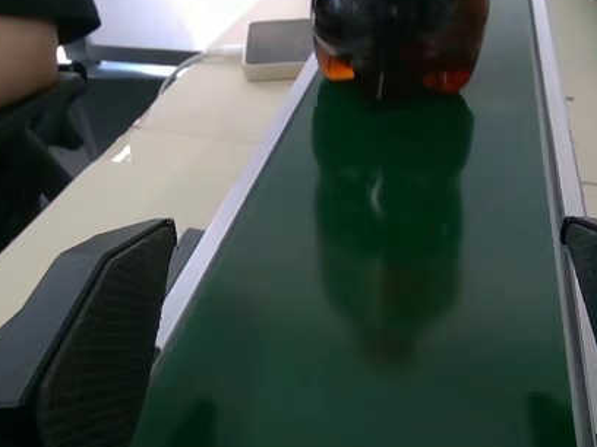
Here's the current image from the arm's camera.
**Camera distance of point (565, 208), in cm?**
Close to 14.9 cm.

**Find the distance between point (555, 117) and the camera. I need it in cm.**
Depth: 18.5 cm.

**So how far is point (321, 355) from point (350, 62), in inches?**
4.5 in

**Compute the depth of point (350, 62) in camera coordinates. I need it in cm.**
That's 19.8 cm.

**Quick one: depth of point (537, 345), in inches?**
I'd say 4.6 in.

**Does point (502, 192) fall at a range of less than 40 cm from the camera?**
yep

